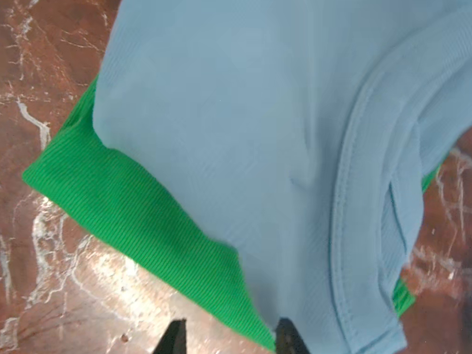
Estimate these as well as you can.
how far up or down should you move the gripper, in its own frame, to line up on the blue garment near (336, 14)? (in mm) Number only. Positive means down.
-77
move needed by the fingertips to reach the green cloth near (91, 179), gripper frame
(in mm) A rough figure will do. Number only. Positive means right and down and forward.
-64, -13, 64
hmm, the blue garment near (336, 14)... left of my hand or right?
right
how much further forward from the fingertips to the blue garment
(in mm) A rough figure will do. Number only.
89
